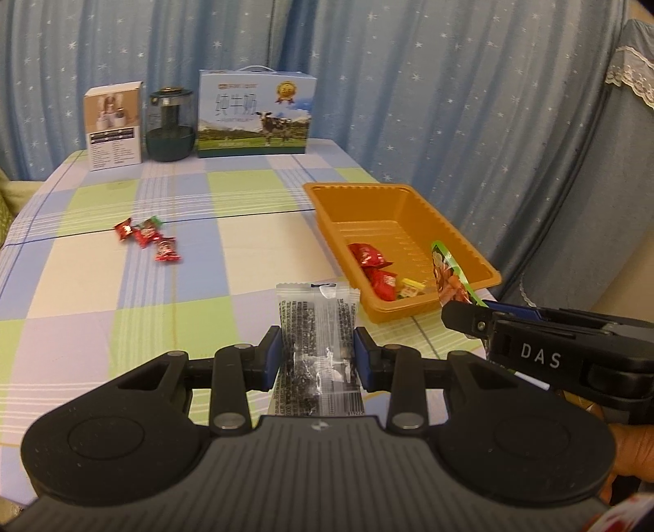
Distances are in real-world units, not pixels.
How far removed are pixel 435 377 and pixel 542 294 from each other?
1.300 m

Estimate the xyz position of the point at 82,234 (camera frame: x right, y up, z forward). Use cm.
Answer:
(-38.6, 4.0, 38.8)

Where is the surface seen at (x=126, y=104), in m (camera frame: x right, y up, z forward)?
(-0.415, 0.334, 0.501)

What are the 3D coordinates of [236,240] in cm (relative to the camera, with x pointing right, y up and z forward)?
(-12.4, 2.8, 44.6)

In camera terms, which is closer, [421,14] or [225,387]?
[225,387]

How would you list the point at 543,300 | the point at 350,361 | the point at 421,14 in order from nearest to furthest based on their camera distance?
the point at 350,361 → the point at 421,14 → the point at 543,300

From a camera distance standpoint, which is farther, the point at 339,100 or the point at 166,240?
the point at 339,100

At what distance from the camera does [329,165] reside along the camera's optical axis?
28.47 inches

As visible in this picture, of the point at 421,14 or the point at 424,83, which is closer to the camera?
the point at 421,14

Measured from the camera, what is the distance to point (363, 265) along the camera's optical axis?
41.5cm

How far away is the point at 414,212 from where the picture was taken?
0.526 meters

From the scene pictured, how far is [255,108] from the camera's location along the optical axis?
63.4 cm

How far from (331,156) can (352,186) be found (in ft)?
1.020

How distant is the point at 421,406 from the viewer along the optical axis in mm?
65

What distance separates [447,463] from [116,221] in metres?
0.537

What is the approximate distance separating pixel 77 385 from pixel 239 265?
0.264 meters

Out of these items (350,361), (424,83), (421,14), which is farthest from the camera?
(424,83)

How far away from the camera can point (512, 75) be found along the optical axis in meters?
0.780

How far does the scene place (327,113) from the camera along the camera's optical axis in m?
0.886

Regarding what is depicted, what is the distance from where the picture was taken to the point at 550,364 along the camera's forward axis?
0.295ft

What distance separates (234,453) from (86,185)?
67.8cm

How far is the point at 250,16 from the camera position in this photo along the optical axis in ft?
1.997

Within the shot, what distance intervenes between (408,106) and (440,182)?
0.370 metres
